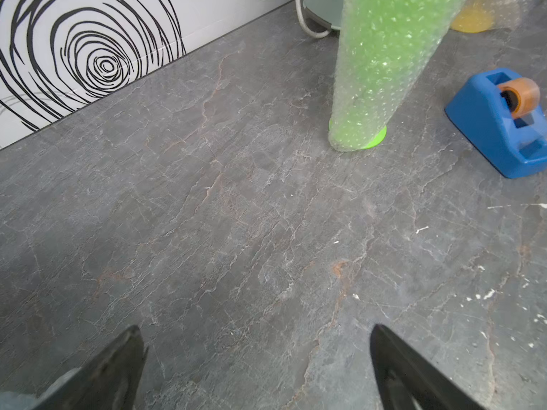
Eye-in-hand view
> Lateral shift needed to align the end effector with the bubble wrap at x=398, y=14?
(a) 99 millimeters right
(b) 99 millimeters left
a
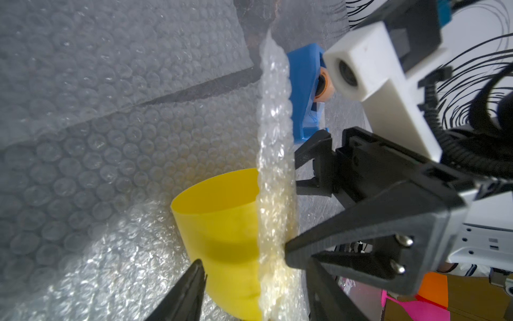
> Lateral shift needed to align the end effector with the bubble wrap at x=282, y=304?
17 millimeters right
